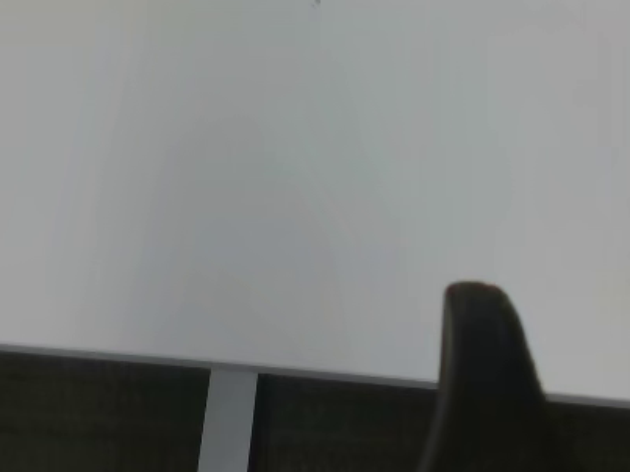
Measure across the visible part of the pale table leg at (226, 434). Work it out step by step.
True span ≈ 5.7 cm
Edge pixels: (203, 432), (250, 437)
Span in the image = sqrt((250 - 203)^2 + (437 - 432)^2) = 47 px
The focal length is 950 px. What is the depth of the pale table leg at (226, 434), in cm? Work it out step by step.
Distance from the camera = focal length * true span / span in the image = 950 * 5.7 / 47 = 115.2 cm
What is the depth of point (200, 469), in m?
1.140
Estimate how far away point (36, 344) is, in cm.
46.7
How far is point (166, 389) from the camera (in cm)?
119.2
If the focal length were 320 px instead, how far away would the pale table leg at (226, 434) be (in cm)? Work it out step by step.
Distance from the camera = focal length * true span / span in the image = 320 * 5.7 / 47 = 38.8 cm
